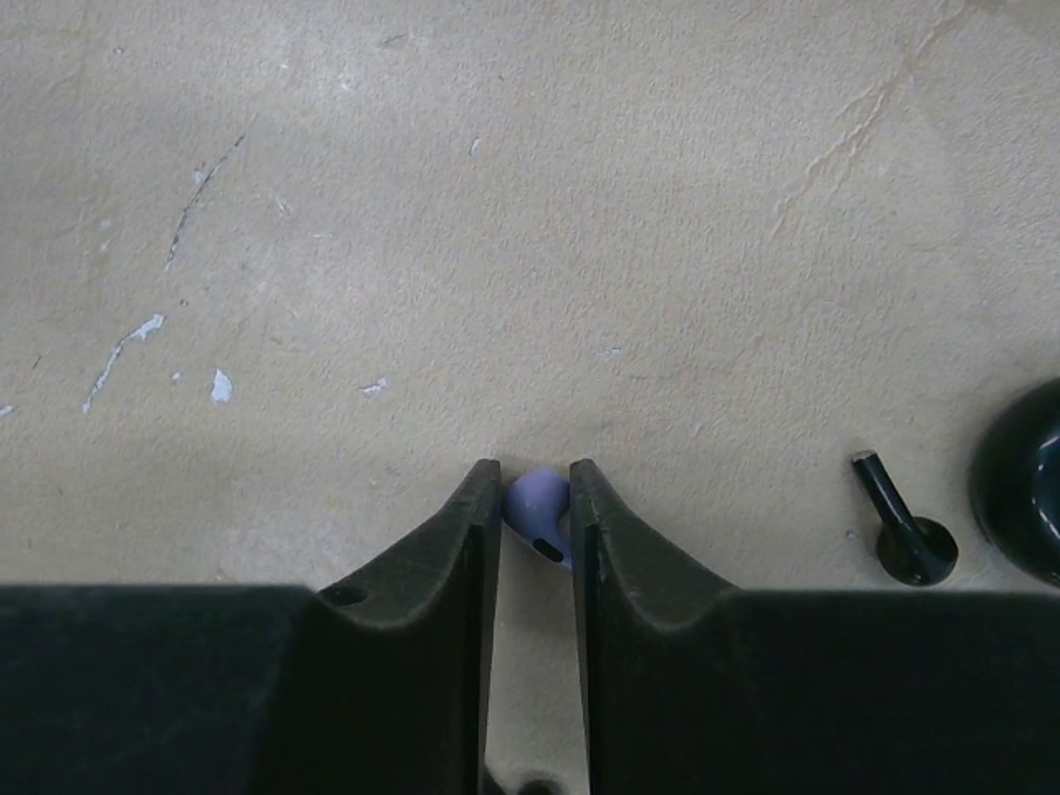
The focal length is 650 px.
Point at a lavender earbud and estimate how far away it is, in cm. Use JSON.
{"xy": [539, 509], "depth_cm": 14.7}
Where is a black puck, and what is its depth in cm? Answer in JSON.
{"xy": [1026, 481], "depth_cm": 13.5}
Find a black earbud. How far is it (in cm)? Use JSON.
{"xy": [895, 530], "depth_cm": 14.1}
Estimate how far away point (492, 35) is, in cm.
14.2
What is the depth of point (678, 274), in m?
0.15
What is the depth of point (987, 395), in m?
0.15
